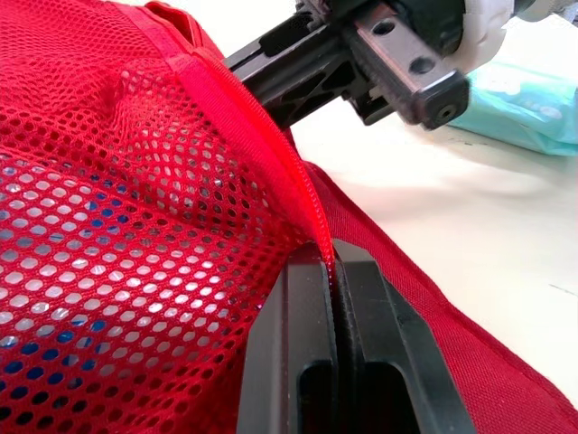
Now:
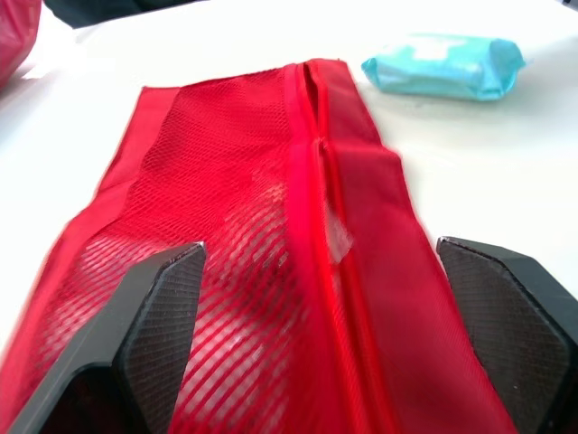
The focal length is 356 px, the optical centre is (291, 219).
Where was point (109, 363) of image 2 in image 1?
on the gripper
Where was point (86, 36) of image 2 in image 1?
out of view
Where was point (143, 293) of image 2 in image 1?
on the gripper
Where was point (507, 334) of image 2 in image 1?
on the gripper
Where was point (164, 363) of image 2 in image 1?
on the gripper
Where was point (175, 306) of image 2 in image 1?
on the gripper
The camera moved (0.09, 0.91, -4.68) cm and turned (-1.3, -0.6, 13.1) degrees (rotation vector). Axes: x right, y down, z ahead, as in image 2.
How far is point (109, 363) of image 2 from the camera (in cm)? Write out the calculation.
In image 1: it moves with the camera, so can't triangulate
Depth by eye ≈ 5.4 cm
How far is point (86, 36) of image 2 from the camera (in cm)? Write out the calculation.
In image 1: out of view, so can't triangulate
Depth by eye ≈ 53.3 cm
